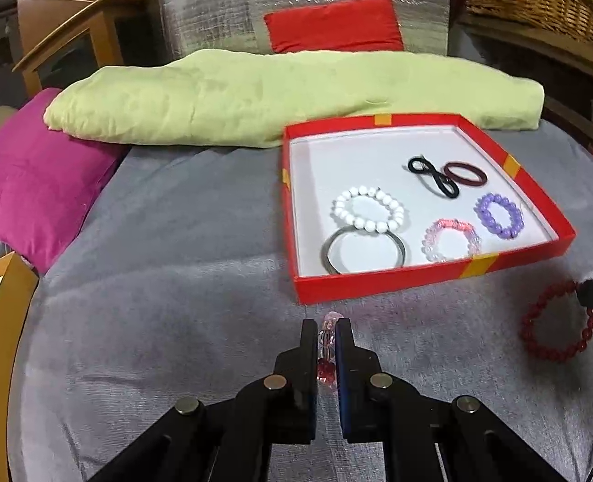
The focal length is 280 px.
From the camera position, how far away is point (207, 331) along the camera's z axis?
7.69 inches

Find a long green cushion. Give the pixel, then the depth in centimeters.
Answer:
(285, 96), 35.8 centimeters

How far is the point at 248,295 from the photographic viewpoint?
0.214 m

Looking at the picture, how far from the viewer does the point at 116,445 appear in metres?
0.132

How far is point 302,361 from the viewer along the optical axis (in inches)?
3.55

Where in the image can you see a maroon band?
(464, 174)

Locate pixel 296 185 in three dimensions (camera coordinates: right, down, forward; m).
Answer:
(-0.001, -0.060, 0.302)

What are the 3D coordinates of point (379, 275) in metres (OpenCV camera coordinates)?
(0.053, 0.022, 0.175)

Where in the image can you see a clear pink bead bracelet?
(325, 344)

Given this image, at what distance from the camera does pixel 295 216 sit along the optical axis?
0.263 meters

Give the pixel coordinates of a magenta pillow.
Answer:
(28,178)

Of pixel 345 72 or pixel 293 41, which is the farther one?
pixel 293 41

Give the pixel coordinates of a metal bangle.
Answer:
(363,252)

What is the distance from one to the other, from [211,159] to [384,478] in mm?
403

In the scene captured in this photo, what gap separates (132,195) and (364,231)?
12.59 inches

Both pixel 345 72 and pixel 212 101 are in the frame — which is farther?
pixel 345 72

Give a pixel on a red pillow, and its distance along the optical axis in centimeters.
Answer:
[336,25], 66.7 centimeters

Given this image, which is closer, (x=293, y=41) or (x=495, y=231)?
(x=495, y=231)

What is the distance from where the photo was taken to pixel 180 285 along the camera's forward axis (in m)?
0.230

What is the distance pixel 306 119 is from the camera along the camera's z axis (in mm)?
363

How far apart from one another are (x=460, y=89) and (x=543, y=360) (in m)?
0.425

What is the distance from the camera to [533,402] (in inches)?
4.38

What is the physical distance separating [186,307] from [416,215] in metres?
0.216
